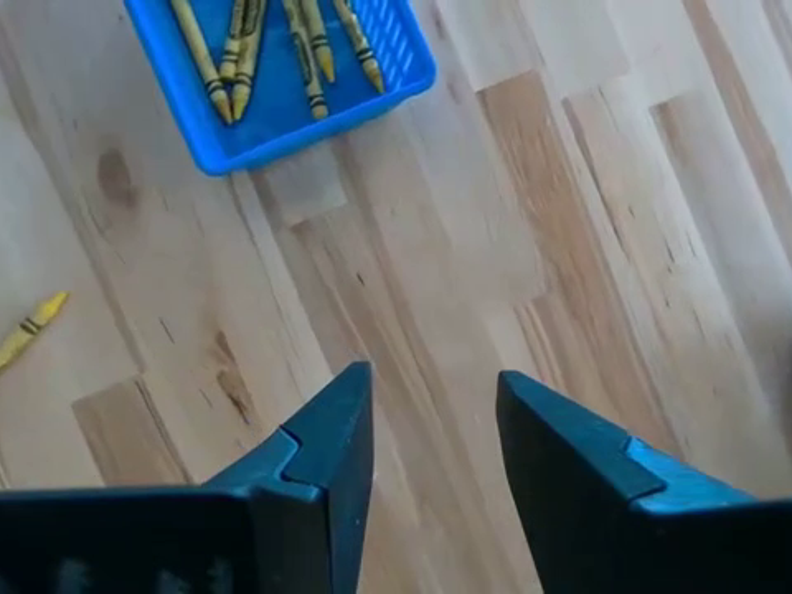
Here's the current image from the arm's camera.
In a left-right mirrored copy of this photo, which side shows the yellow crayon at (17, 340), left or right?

right

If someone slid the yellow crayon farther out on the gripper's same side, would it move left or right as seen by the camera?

left

